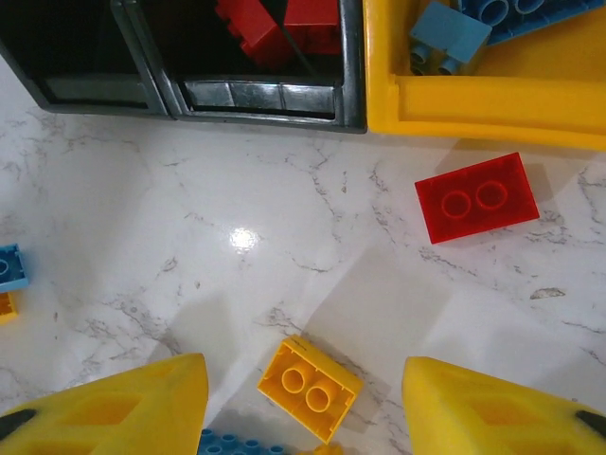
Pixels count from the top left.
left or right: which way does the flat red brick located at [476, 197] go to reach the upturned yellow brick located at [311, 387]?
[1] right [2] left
2
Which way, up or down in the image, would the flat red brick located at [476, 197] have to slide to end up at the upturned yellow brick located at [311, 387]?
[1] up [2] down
2
